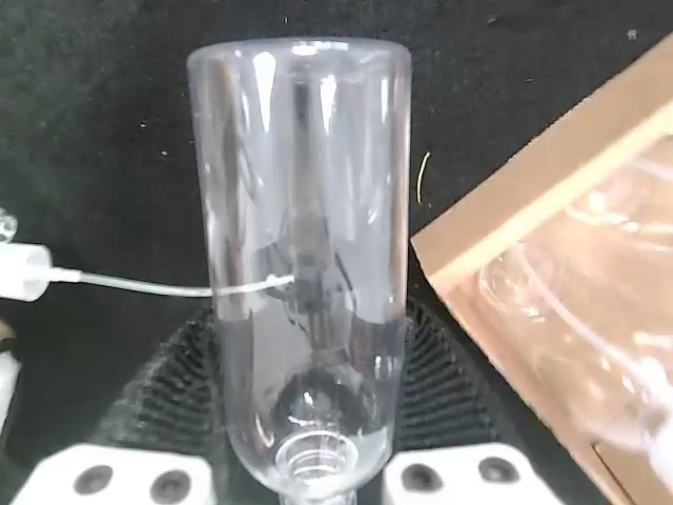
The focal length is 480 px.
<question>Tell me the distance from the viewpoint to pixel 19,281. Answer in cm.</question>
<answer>20 cm or so.</answer>
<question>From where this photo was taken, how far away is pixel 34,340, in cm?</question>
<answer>22 cm.</answer>
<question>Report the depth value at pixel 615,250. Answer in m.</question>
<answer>0.20 m, roughly.</answer>
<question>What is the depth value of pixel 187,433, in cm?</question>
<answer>It's about 9 cm away.</answer>
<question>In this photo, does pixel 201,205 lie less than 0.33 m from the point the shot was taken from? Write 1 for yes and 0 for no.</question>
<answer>1</answer>
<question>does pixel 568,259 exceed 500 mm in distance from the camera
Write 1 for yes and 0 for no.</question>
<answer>0</answer>
